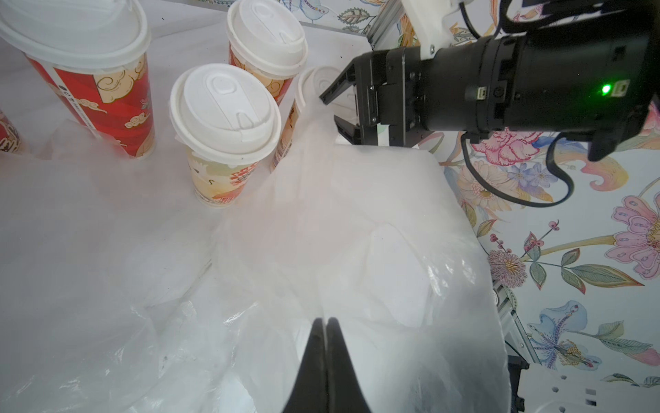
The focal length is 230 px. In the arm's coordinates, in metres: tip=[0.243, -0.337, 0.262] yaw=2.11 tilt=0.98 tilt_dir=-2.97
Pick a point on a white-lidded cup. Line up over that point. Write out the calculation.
White-lidded cup: at (225, 118)
Where the gripper would land: (235, 318)
Offset right in the picture ~ -0.054 m
Offset up in the picture ~ 0.140 m
Picture right, in the arm's axes = (cos(yaw), sin(yaw)) = (cos(2.11), sin(2.11)) = (-0.513, 0.858)
Picture up, in the arm's axes = (-sin(yaw), cos(yaw)) = (-0.858, -0.513)
Move = offset right * picture right + offset up * picture up = -0.054 * (-0.513, 0.858) + 0.140 * (-0.858, -0.513) = (-0.092, -0.118) m
New position = tip + move = (0.243, -0.337) + (-0.092, -0.118) = (0.151, -0.455) m
Distance to move = sqrt((-0.092)**2 + (-0.118)**2) = 0.150 m
Already lined up (within 0.02 m)? 0.150 >= 0.02, so no
